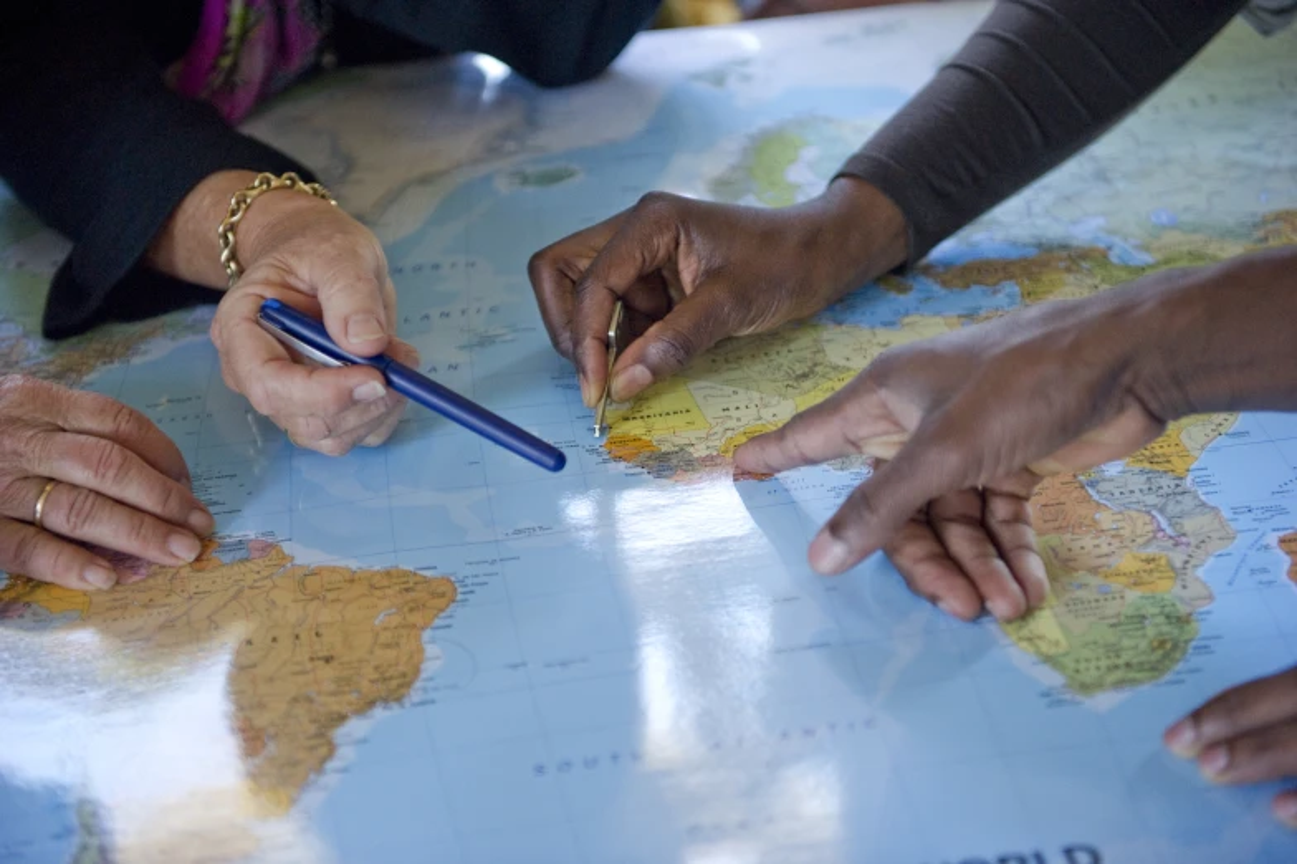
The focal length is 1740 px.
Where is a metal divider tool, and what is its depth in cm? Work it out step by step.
Pixel: (611, 363)
Endpoints: (596, 437), (619, 300)
Size in the image = √((619 - 596)² + (437 - 300)²) = 139 px
True size ≈ 5.9 cm
Depth = focal length · true size / size in the image = 1740 · 5.9 / 139 = 73.9 cm
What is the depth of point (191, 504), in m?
0.696
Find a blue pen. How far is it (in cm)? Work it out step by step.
Pixel: (407, 386)
Endpoints: (262, 310), (566, 462)
Size in the image = √((566 - 262)² + (462 - 310)²) = 340 px
True size ≈ 13.5 cm
Depth = focal length · true size / size in the image = 1740 · 13.5 / 340 = 69.1 cm
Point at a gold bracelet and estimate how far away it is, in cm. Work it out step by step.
Pixel: (244, 206)
Endpoints: (220, 247), (296, 176)
Size in the image = √((296 - 220)² + (247 - 176)²) = 104 px
True size ≈ 4.6 cm
Depth = focal length · true size / size in the image = 1740 · 4.6 / 104 = 77.0 cm
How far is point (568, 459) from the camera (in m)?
0.722
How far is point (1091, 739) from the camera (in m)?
0.615
